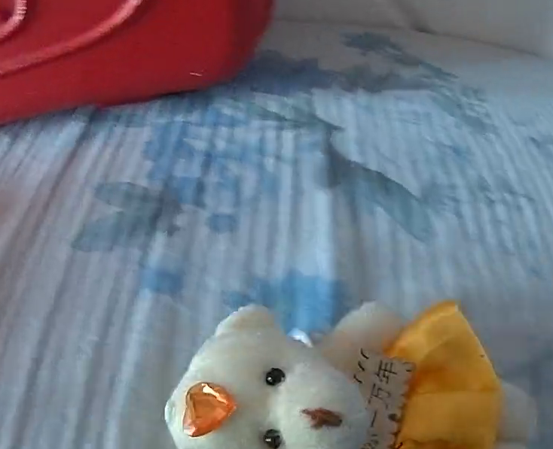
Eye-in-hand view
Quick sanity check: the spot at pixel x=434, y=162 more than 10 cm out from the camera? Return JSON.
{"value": true}
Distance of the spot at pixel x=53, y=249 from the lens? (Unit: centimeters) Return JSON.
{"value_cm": 19.0}
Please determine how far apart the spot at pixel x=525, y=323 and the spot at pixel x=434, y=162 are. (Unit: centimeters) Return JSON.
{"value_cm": 10.0}
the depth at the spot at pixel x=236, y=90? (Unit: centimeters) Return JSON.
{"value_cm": 27.8}
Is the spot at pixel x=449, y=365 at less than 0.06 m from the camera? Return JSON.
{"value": false}
